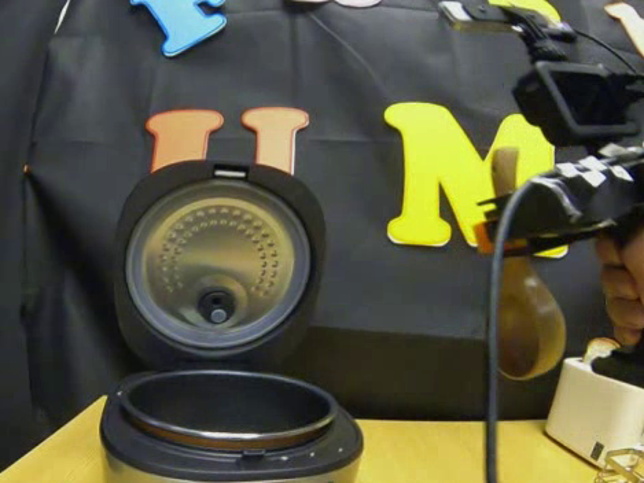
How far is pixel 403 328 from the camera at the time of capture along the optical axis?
0.717m

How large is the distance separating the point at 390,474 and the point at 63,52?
1161mm

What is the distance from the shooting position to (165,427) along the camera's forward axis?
263mm

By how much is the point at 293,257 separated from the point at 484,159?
46.3cm

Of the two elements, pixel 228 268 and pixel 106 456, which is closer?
pixel 106 456

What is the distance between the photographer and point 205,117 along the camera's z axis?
0.800 meters

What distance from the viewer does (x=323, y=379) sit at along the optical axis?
72.5 centimetres

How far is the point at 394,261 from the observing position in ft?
2.404

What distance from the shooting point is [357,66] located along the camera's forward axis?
78.6cm

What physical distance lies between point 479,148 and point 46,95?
0.894 meters

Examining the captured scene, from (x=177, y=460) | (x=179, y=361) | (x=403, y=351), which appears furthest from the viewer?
(x=403, y=351)

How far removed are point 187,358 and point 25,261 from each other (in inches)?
21.61

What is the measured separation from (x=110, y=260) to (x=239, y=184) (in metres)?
0.457

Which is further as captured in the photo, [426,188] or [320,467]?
[426,188]

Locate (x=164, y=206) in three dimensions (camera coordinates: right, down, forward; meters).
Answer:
(-0.149, -0.041, 0.399)

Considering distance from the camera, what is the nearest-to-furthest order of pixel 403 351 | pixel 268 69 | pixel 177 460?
pixel 177 460 → pixel 403 351 → pixel 268 69

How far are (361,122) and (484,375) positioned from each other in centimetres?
55.5

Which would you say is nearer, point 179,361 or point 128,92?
point 179,361

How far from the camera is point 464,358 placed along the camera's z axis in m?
0.718

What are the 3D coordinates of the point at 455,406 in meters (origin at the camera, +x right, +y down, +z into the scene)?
(0.265, 0.325, 0.733)

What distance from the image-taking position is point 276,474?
0.787ft

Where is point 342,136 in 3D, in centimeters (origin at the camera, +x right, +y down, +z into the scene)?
(4.6, -21.6, 77.7)

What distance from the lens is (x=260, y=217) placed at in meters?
0.430
